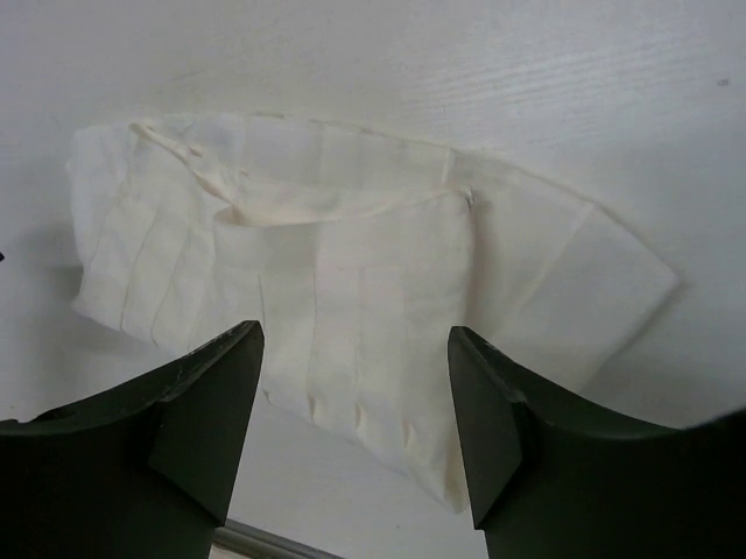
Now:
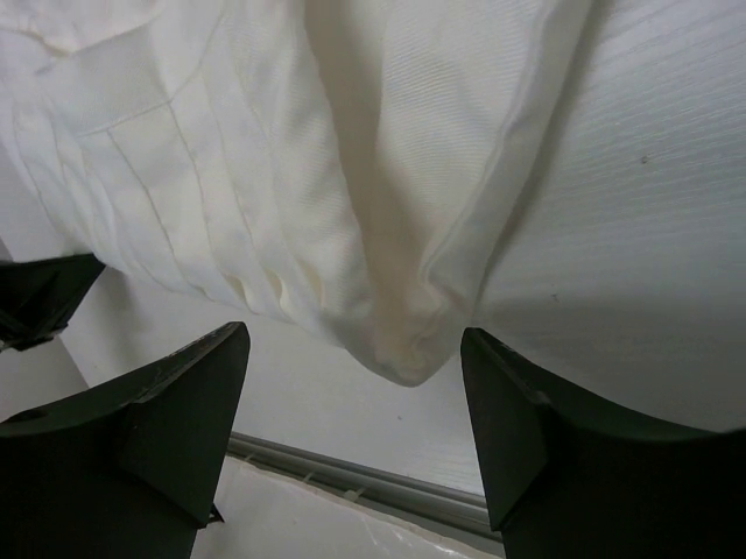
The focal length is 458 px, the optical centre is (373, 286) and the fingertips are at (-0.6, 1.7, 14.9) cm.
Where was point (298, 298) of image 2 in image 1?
[379, 432]
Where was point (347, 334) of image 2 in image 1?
[423, 475]
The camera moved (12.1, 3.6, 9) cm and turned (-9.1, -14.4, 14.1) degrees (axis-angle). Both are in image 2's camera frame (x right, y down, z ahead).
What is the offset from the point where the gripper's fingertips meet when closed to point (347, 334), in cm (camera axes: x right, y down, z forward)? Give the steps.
Match in image 1: (423, 475)
Lens distortion: small
Without the rotation = (423, 475) rotated by (9.1, 14.4, -14.1) degrees = (577, 373)
Parallax in x = 577 - 347 = 230 px
Pixels from centre = 577 - 373 = 204 px
Depth = (focal length · move right - pixels from centre · move ahead) / parallax = (458 · 12.1 - 204 · 9) / 230 = (5541.8 - 1836) / 230 = 3705.8 / 230 = 16.1 cm
Right of the camera = (x - centre x) · depth / focal length = (347 - 373) · 16.1 / 458 = -0.9 cm
Down from the camera = (y - centre y) · depth / focal length = (334 - 286) · 16.1 / 458 = 1.7 cm
Offset = (right, down, depth) - fingertips = (-0.9, 1.7, 16.1) - (-0.6, 1.7, 14.9) = (-0.3, 0.0, 1.2) cm
Between the fingers? maybe
